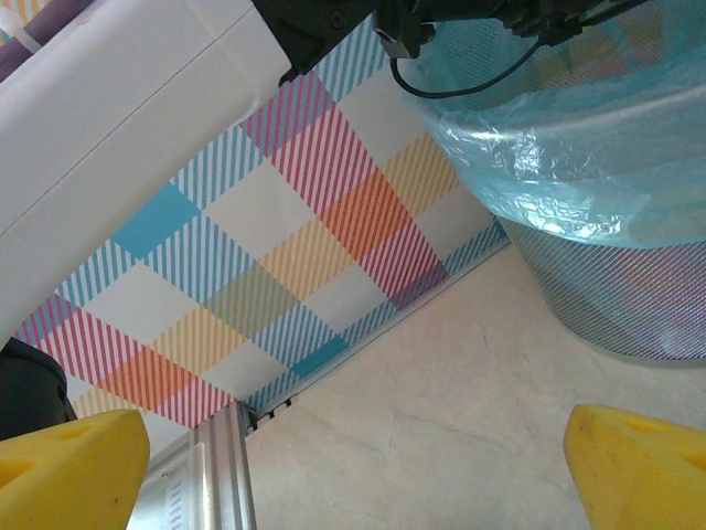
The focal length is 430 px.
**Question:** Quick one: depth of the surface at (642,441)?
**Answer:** about 0.072 meters

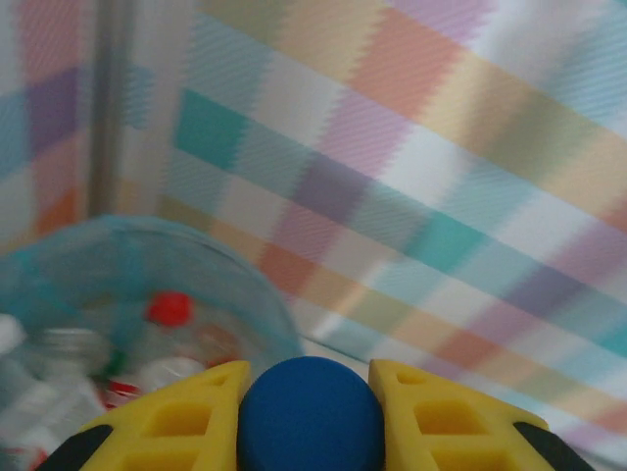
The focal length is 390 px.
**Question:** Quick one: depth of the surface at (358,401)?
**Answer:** about 0.073 meters

